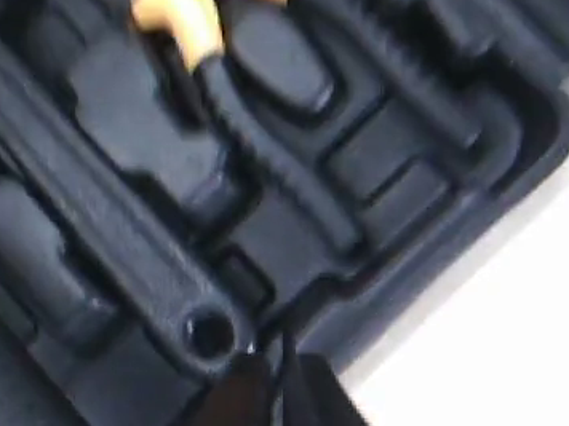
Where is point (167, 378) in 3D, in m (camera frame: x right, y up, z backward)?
(-0.032, -0.046, -0.215)

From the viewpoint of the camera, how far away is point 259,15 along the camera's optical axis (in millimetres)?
210

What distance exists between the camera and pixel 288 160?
0.685 feet

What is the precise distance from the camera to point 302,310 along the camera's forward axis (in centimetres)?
20.9

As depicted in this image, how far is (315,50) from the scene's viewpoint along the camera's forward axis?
21.0cm

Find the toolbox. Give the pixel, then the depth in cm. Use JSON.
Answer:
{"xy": [515, 152], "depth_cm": 20.1}

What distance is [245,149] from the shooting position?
20.9 centimetres

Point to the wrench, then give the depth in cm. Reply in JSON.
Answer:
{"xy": [64, 182], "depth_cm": 20.9}

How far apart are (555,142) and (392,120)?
1.60 inches

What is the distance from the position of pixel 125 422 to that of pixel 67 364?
2.2 centimetres

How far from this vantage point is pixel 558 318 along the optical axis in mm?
223

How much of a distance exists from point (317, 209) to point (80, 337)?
72mm

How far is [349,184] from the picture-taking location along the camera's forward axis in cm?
21.2

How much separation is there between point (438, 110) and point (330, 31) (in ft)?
0.117

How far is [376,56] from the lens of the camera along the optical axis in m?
0.207

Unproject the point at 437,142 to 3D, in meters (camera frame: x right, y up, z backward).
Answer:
(0.040, 0.018, -0.207)
